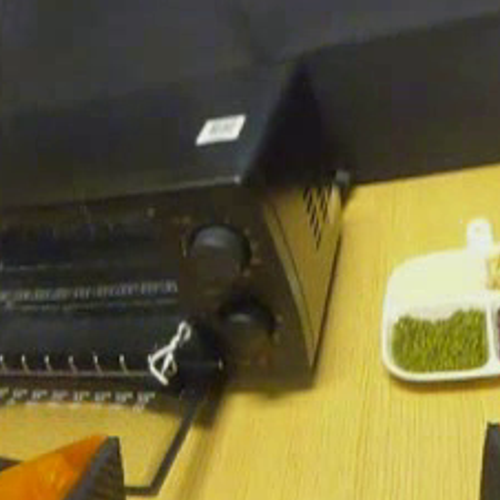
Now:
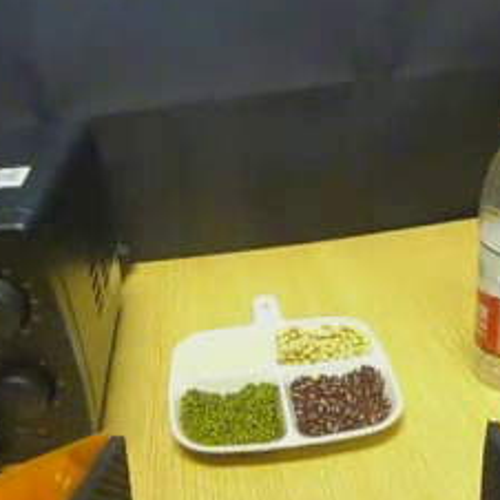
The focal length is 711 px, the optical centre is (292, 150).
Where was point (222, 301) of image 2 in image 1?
[438, 225]
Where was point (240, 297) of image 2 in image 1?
[455, 220]
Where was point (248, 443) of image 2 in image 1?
[453, 370]
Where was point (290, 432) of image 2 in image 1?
[493, 359]
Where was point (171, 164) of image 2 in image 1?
[390, 95]
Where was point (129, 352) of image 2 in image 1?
[347, 280]
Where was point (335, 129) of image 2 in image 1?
out of view
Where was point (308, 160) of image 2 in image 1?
out of view
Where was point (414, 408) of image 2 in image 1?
out of view
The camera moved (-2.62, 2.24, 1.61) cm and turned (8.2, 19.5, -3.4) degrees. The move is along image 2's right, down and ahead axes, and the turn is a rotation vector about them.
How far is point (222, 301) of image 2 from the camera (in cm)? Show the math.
In image 1: (438, 225)
Lens distortion: too large to triangulate
Estimated depth ≈ 62.0 cm
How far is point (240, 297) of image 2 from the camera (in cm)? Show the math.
In image 1: (455, 220)
Lens distortion: too large to triangulate
Estimated depth ≈ 62.2 cm
